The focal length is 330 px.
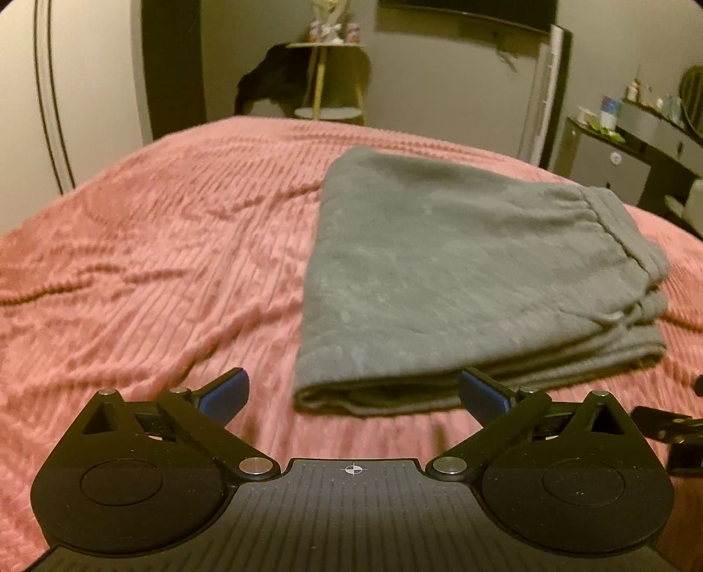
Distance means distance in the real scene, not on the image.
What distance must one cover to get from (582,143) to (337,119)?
1.25 m

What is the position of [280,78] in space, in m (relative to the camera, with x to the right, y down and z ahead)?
(-0.427, -1.229, 1.551)

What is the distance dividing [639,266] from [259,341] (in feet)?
1.07

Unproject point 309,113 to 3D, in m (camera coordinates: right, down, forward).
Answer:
(-0.247, -0.976, 1.584)

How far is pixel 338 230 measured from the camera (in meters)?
0.27

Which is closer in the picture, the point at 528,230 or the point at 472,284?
the point at 472,284

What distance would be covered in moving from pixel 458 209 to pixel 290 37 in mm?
2086

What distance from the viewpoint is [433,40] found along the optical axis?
1.40 m

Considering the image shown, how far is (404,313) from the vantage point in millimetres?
208

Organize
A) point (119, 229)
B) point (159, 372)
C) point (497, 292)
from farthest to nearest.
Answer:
point (119, 229), point (497, 292), point (159, 372)

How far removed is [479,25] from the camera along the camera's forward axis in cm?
125.0

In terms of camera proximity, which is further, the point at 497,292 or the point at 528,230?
the point at 528,230

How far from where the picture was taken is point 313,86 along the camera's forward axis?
1.57m

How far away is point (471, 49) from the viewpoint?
1.36m

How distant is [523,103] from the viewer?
144.1cm

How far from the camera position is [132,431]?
6.2 cm

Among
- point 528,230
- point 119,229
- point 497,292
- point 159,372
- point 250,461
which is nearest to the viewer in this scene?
point 250,461

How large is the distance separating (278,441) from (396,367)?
0.08 meters

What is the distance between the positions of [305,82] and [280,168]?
1530mm

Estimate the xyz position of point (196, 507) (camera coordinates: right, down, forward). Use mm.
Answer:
(-29, 38, 46)

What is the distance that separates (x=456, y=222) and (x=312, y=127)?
0.45m

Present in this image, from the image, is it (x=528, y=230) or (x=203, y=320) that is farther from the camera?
(x=528, y=230)

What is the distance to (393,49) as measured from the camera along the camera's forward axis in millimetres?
1509
